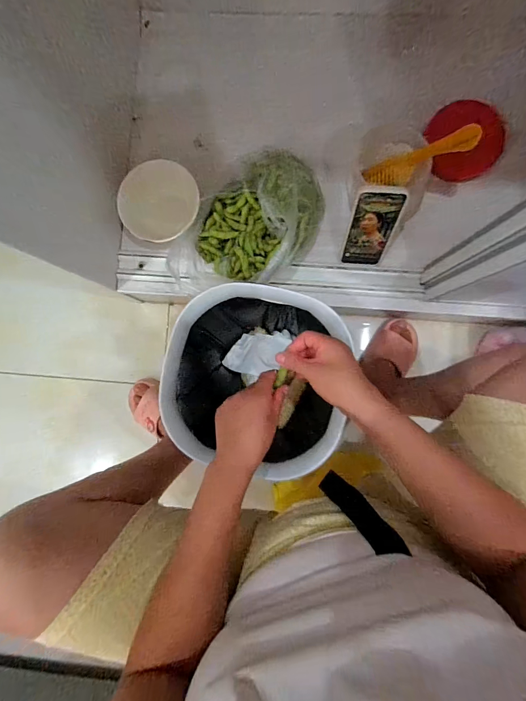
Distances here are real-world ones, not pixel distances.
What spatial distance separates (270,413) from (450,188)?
58.1 centimetres

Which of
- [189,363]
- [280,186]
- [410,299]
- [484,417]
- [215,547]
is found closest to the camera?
[215,547]

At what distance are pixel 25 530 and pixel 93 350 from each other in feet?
1.979

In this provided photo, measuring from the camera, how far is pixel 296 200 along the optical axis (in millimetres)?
559

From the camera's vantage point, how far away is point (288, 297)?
18.69 inches

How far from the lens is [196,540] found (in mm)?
338

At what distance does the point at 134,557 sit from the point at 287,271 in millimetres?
517

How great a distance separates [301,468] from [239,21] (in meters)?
0.862

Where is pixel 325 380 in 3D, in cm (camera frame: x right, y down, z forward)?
(7.3, 3.5, 37.5)

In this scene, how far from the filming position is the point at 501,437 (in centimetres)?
35.6

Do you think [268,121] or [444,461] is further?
[268,121]

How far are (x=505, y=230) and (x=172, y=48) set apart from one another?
732 mm

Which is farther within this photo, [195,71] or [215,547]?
[195,71]

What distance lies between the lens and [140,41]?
2.122 ft

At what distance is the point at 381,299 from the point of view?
648mm

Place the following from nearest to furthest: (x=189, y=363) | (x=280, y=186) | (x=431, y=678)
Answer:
1. (x=431, y=678)
2. (x=189, y=363)
3. (x=280, y=186)

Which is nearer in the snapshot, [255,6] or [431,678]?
[431,678]

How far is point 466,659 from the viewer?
0.645 feet

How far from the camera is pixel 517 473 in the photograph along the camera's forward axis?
1.124ft

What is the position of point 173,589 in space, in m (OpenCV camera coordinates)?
(-0.091, 0.244, 0.328)

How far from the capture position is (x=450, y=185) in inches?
24.63

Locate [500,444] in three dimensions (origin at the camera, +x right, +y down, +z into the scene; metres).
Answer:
(0.262, 0.104, 0.355)

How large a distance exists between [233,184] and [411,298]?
0.407 m
